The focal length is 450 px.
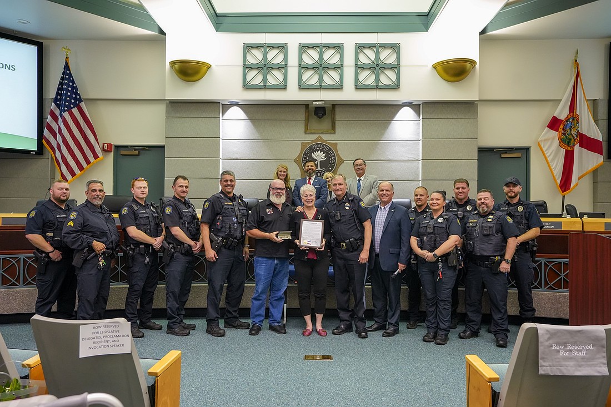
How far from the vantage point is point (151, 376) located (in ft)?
6.53

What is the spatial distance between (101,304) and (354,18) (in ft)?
20.0

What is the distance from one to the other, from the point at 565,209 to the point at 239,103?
5617 millimetres

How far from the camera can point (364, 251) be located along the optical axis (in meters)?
4.64

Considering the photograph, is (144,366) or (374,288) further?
(374,288)

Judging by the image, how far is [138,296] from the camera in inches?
183

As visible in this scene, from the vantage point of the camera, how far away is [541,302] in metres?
5.02

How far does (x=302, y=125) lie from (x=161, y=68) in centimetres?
279

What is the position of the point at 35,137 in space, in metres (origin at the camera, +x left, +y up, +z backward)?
(4.74, 1.16, -7.90)

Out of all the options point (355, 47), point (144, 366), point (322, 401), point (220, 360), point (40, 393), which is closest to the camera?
point (40, 393)

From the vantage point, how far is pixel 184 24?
7445mm

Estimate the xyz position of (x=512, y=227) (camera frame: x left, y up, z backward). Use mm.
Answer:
(-2030, -234, -4414)

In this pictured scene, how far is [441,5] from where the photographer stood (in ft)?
22.5

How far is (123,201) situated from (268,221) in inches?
98.9

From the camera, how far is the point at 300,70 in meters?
7.76

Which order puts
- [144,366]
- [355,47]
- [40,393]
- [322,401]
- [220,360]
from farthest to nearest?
1. [355,47]
2. [220,360]
3. [322,401]
4. [144,366]
5. [40,393]

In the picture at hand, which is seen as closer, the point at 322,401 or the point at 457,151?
the point at 322,401

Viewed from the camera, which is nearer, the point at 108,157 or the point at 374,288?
the point at 374,288

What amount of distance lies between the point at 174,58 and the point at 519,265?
6177 mm

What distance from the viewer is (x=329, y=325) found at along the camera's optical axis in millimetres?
5043

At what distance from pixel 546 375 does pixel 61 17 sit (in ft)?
26.8

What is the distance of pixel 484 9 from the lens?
21.8ft

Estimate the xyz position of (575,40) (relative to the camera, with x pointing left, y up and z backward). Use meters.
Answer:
(-4.79, 2.88, -7.98)
